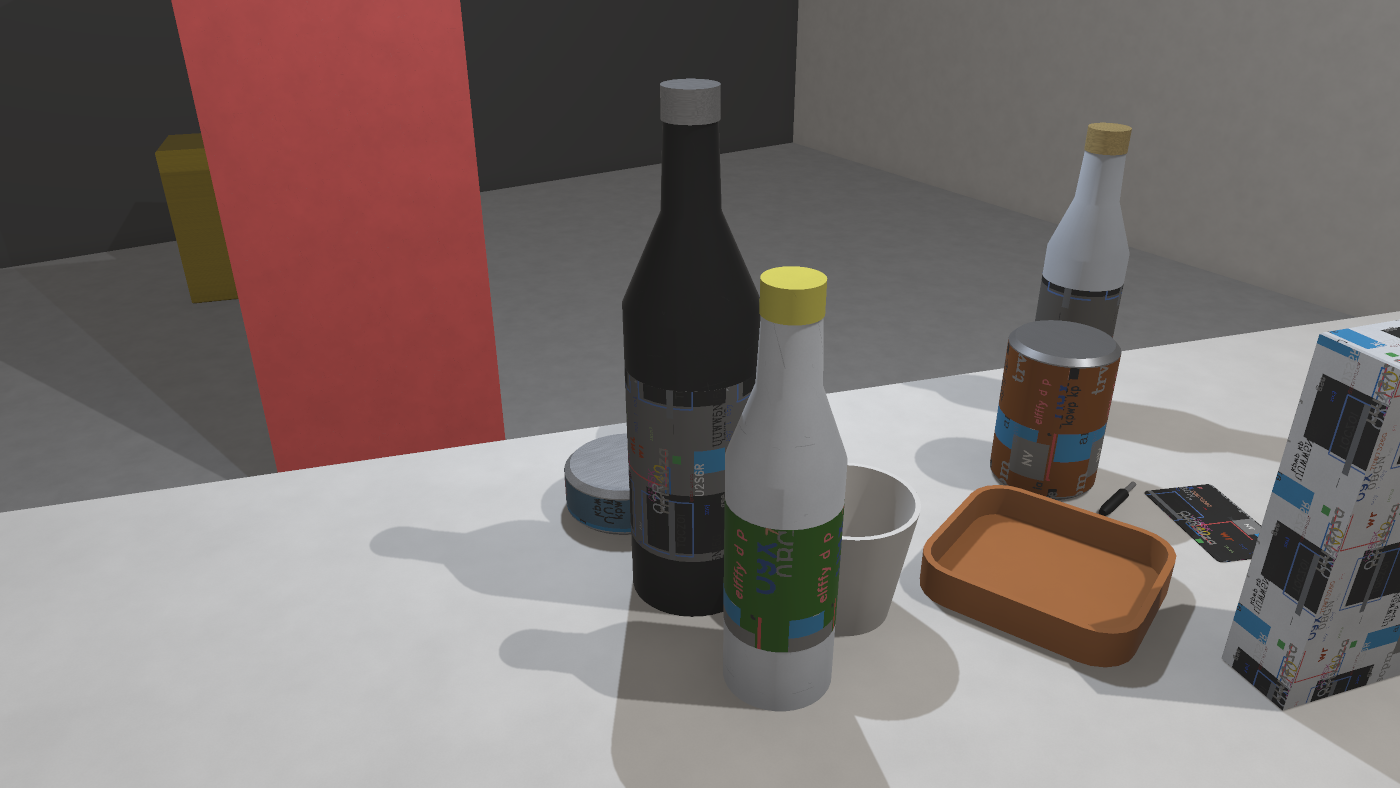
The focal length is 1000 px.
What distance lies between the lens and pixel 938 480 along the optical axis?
2.402ft

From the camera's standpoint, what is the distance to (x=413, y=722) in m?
0.52

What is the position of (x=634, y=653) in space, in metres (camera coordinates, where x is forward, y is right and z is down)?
(0.568, -0.037, 0.147)

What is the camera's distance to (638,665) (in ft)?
1.83

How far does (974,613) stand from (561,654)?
0.24 meters

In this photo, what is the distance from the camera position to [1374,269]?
287.1cm

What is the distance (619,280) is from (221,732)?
276.8cm

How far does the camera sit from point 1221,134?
10.322ft

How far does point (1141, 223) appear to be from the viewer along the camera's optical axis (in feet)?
11.35

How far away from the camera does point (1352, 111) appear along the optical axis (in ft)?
9.24

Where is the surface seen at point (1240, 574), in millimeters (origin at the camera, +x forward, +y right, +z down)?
(632, 341, 114)

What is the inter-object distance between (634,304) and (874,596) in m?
0.21

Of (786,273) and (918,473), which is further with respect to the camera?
(918,473)

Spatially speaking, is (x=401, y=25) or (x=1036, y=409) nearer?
(x=1036, y=409)

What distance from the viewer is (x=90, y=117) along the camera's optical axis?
3321 mm

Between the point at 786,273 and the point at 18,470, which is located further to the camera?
the point at 18,470

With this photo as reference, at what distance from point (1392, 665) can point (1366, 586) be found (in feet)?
0.26
